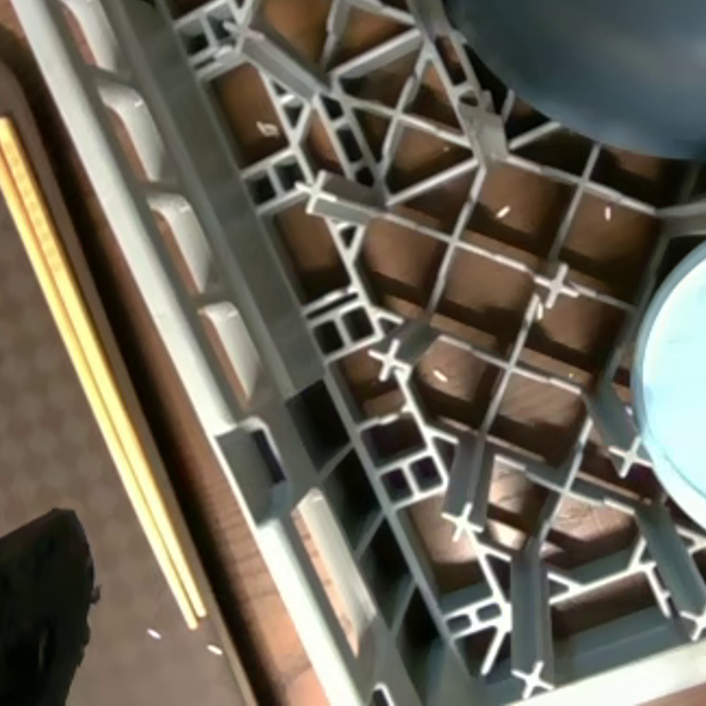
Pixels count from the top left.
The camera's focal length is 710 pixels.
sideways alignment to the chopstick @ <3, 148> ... Left 7.4 in
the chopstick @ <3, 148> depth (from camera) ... 12.2 in
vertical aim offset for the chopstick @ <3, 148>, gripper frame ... Up 0.3 in
